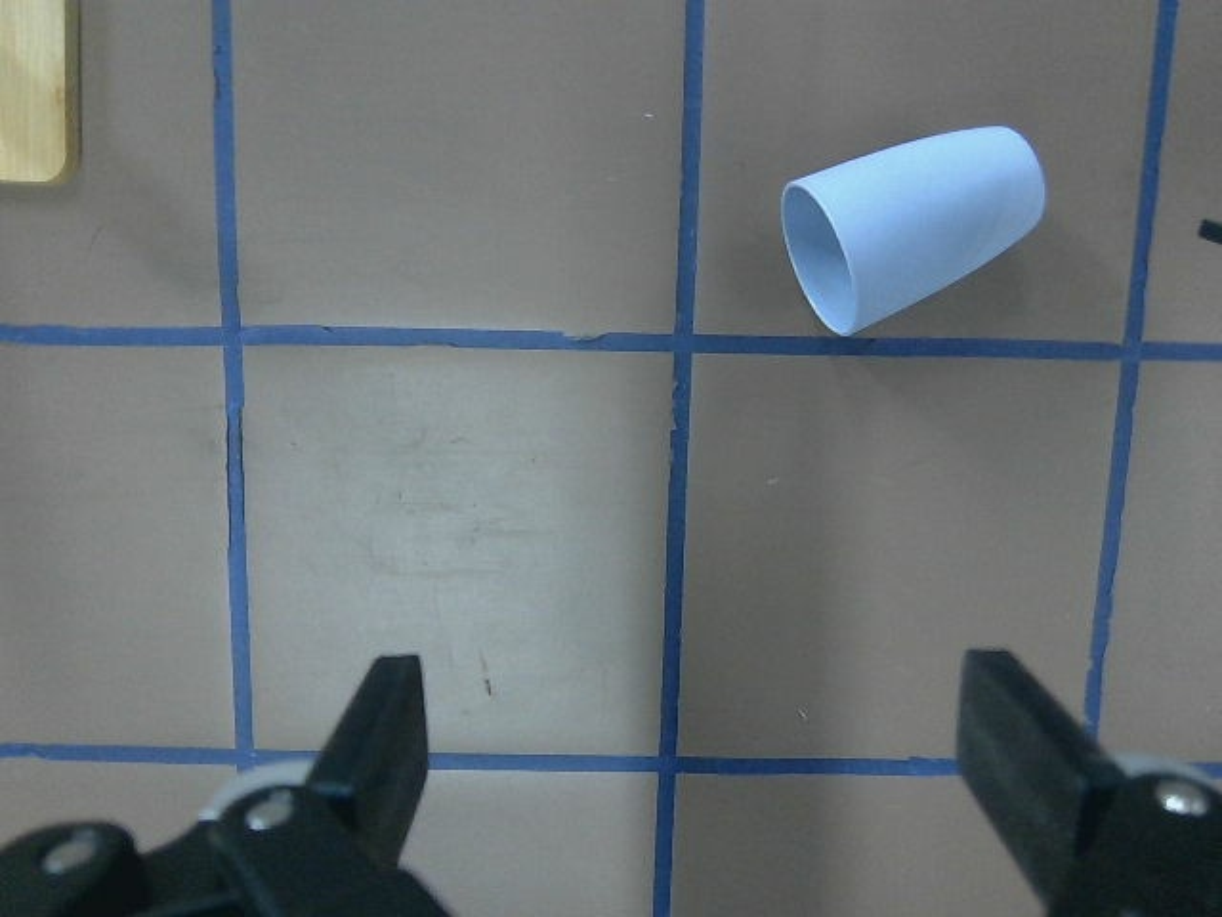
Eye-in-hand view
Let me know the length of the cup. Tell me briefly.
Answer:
Estimated 4.8 in.
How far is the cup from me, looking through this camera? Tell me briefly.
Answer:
Approximately 15.9 in.
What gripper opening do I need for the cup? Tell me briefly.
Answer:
Somewhere near 2.8 in.
